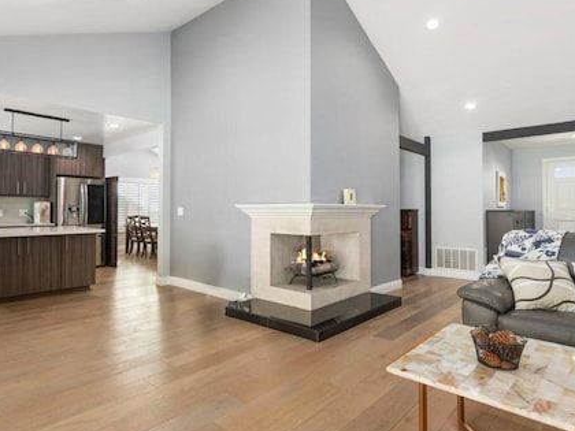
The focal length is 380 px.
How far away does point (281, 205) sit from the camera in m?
3.93

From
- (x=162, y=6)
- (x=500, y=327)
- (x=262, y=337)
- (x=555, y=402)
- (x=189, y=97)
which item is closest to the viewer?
(x=555, y=402)

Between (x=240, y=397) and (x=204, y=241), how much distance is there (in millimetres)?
2971

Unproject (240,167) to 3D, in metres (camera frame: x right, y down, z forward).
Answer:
(-0.59, -0.59, 4.57)

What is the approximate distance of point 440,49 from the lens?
16.6 ft

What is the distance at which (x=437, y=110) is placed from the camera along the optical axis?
247 inches

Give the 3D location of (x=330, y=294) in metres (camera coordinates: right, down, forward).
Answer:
(0.45, 0.86, 4.17)

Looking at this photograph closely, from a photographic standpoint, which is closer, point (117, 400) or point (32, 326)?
point (117, 400)

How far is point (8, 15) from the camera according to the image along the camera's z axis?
11.3 ft

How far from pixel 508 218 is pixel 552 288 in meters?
4.28

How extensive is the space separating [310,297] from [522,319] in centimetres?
181

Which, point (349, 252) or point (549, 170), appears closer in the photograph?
point (349, 252)

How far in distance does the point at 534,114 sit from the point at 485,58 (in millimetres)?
1690

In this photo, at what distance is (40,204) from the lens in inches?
268

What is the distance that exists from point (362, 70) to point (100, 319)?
4.23 m

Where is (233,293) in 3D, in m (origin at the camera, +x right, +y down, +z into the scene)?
(-0.69, 0.97, 4.69)

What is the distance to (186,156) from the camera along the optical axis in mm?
5256

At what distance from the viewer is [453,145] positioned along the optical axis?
22.6 ft

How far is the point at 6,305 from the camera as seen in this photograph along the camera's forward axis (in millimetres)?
4157

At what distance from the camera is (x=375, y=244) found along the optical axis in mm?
5235

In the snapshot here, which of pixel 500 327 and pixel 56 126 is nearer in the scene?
pixel 500 327

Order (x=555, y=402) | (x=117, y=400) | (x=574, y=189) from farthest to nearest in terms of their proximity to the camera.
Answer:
(x=574, y=189)
(x=117, y=400)
(x=555, y=402)

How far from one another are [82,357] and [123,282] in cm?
304
